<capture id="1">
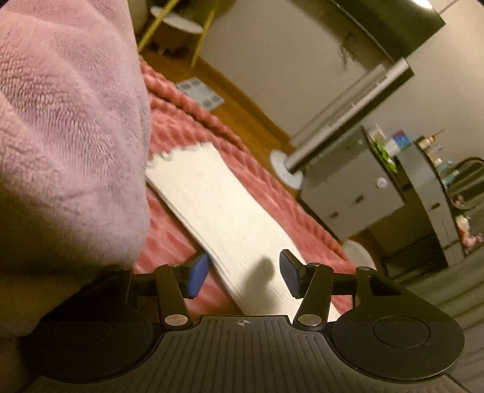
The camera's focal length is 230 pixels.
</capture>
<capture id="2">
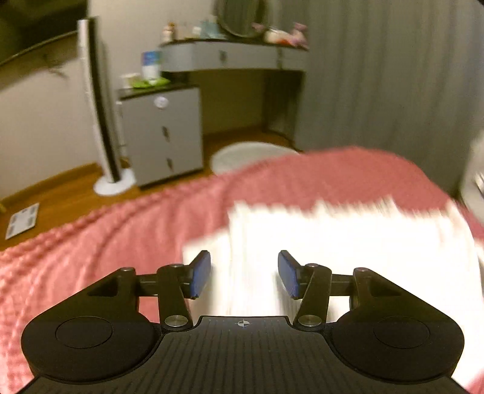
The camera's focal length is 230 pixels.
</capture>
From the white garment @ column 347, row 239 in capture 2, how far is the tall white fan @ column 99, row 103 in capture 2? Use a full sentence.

The Euclidean distance from the white garment @ column 347, row 239 in capture 2 to the tall white fan @ column 99, row 103 in capture 2 measures 1.193m.

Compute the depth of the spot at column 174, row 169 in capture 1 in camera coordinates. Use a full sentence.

The scene depth at the spot at column 174, row 169 in capture 1 is 0.176m.

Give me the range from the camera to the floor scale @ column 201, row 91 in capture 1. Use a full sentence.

The image puts the floor scale @ column 201, row 91 in capture 1 at a depth of 1.259m.

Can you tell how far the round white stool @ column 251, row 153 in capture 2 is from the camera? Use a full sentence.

The camera is separated from the round white stool @ column 251, row 153 in capture 2 by 1.404m.

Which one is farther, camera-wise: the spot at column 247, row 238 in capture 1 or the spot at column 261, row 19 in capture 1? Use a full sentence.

Of the spot at column 247, row 238 in capture 1 and the spot at column 261, row 19 in capture 1, the camera is farther from the spot at column 261, row 19 in capture 1.

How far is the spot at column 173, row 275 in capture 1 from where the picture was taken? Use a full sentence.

The z-distance from the camera to the spot at column 173, row 275 in capture 1 is 0.090m.

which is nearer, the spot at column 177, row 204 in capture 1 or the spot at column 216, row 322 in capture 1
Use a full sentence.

For the spot at column 177, row 204 in capture 1 versus the spot at column 216, row 322 in capture 1, closer to the camera is the spot at column 216, row 322 in capture 1.

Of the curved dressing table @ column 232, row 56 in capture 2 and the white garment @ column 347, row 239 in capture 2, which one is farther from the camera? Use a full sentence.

Of the white garment @ column 347, row 239 in capture 2 and the curved dressing table @ column 232, row 56 in capture 2, the camera is farther from the curved dressing table.

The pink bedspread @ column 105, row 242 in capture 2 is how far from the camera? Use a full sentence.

The camera sees the pink bedspread @ column 105, row 242 in capture 2 at a depth of 0.231m.

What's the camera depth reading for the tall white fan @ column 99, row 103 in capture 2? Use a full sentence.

In camera coordinates, the tall white fan @ column 99, row 103 in capture 2 has a depth of 0.898m.

